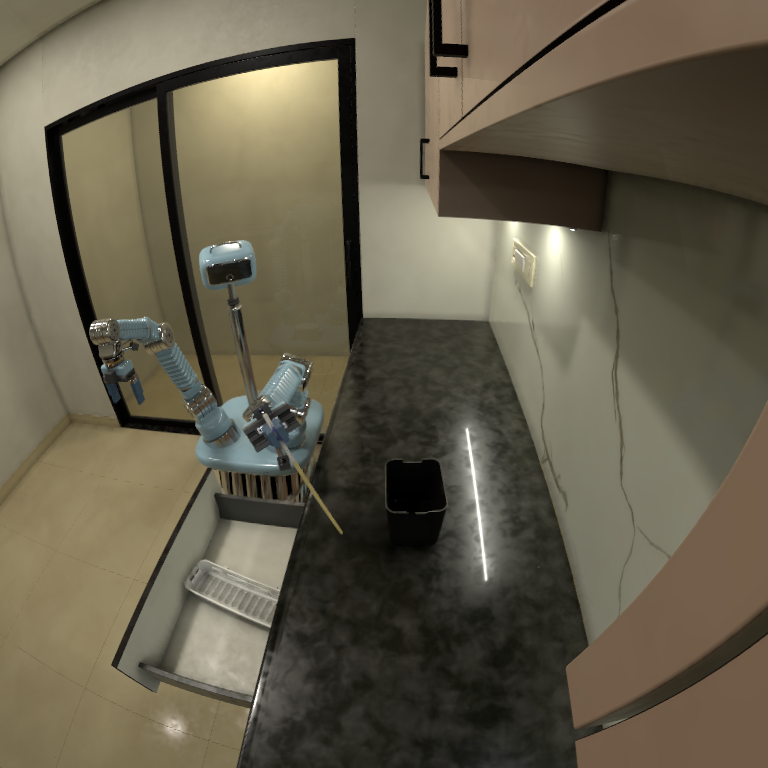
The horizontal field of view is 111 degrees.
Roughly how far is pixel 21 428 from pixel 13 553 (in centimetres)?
93.6

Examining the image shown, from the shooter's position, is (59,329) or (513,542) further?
(59,329)

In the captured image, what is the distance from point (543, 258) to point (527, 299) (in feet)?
0.627

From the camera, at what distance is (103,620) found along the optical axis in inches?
48.16

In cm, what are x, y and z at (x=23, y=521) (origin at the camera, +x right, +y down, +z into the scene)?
(-220.2, 84.0, 158.9)

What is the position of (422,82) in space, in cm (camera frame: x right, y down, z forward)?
(15.5, -121.8, 126.6)

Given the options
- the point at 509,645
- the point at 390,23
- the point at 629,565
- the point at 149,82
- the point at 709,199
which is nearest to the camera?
the point at 709,199

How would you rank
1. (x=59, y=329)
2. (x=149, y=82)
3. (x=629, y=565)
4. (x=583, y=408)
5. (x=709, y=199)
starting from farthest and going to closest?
(x=59, y=329) → (x=149, y=82) → (x=583, y=408) → (x=629, y=565) → (x=709, y=199)

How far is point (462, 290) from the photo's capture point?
174.7 centimetres

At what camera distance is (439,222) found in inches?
62.57

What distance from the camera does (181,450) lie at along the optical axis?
2237 mm

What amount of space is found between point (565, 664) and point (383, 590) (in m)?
0.385

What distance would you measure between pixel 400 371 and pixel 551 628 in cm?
99.9

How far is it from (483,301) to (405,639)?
58.70 inches

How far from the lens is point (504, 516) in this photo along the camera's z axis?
857 millimetres

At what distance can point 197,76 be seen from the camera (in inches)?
49.39

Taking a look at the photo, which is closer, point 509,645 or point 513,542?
point 509,645

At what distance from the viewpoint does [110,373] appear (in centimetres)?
92.1

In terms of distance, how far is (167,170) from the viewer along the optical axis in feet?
4.921

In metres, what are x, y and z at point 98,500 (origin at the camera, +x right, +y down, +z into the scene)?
(-1.675, 0.684, 1.825)

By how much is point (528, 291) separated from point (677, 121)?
1165 millimetres

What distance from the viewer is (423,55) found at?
3.934ft

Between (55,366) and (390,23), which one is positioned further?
(55,366)
